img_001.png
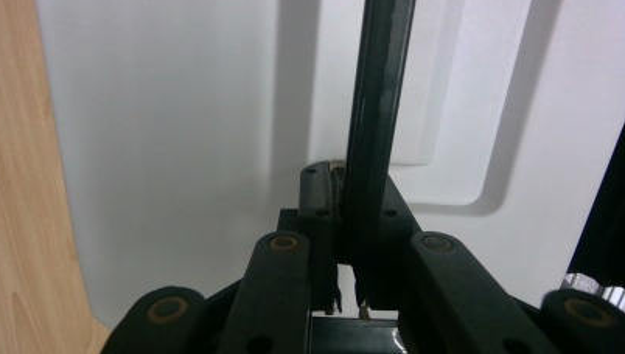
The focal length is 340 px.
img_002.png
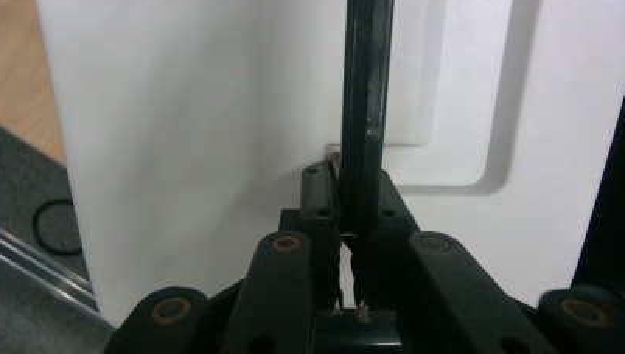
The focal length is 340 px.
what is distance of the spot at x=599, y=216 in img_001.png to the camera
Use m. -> 0.276 meters.
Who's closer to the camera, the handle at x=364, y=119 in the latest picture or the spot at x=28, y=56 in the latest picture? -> The handle at x=364, y=119 in the latest picture.
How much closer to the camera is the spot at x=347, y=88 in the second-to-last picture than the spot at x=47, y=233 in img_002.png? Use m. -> 0.760 meters.
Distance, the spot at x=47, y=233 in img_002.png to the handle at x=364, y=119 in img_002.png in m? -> 1.120 meters.
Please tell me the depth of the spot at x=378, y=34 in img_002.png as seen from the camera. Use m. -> 0.076 meters.
